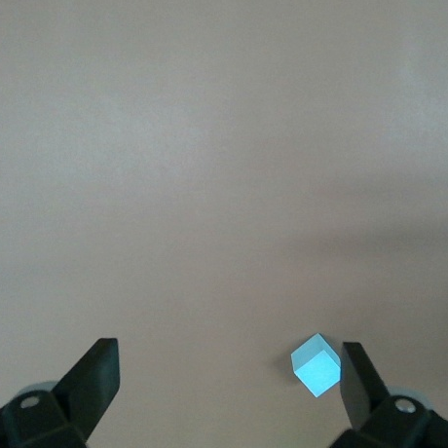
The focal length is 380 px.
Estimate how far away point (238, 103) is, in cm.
59.0
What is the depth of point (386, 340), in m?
0.66
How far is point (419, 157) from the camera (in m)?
0.60
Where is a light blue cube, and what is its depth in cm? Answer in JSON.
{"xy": [315, 359], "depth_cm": 59.8}
